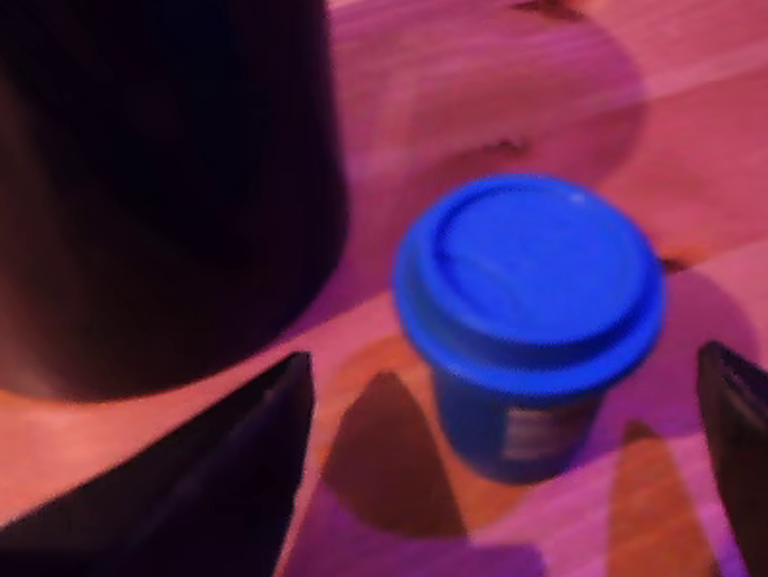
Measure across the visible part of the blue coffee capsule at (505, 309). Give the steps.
Real span ≈ 3.3 cm
Edges: (404, 237), (611, 386)
Span in pixels = √((611 − 404)² + (386 − 237)²) = 255 px
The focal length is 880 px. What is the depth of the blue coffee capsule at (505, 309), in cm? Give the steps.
Distance = focal length × real span ÷ span in pixels = 880 × 3.3 ÷ 255 = 11.4 cm
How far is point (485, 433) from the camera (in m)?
0.126
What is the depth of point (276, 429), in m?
0.114
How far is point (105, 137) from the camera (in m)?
0.109
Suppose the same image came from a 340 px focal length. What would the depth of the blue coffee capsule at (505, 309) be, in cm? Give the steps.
Distance = focal length × real span ÷ span in pixels = 340 × 3.3 ÷ 255 = 4.4 cm
